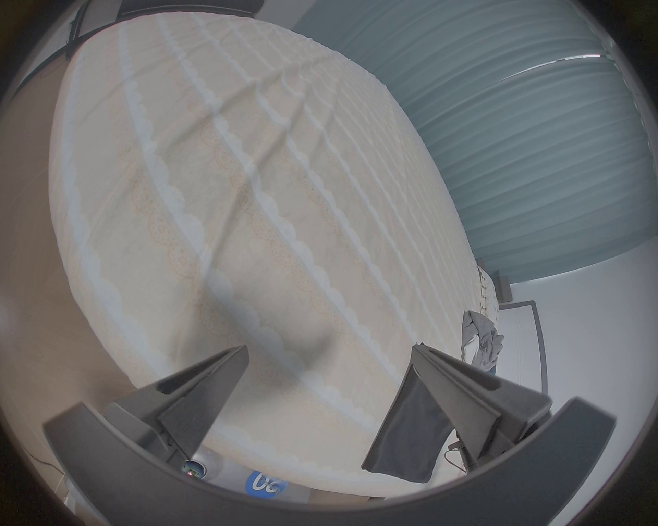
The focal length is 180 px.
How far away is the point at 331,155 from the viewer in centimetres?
23.1

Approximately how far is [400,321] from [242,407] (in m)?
0.23

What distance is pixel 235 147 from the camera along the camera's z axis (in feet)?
0.47

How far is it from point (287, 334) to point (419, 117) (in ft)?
5.42

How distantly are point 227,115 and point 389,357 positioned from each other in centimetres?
35.1

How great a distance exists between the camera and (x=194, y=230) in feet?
0.36

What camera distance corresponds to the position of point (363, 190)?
261 mm

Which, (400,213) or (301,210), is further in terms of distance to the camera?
(400,213)

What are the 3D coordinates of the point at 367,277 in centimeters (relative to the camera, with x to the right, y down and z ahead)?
(5.0, 1.9, 22.0)

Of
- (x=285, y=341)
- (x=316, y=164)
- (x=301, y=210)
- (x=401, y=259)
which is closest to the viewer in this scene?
(x=285, y=341)

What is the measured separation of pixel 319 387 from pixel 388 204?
300 millimetres

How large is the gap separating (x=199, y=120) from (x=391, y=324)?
326 mm

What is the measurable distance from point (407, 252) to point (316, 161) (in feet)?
0.73

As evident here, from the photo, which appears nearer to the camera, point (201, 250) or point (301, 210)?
point (201, 250)

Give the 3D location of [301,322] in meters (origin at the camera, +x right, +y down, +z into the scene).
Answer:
(-0.023, 0.052, 0.150)

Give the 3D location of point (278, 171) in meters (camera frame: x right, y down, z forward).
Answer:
(-0.051, -0.095, 0.169)

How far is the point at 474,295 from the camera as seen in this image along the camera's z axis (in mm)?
800

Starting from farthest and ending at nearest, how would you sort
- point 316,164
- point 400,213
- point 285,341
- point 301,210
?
point 400,213 → point 316,164 → point 301,210 → point 285,341

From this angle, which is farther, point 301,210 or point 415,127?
point 415,127

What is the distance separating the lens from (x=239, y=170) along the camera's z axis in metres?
0.14

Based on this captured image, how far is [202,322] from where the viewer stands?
0.334 feet

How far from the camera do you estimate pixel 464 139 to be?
94.1cm

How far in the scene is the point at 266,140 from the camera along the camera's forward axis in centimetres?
16.4
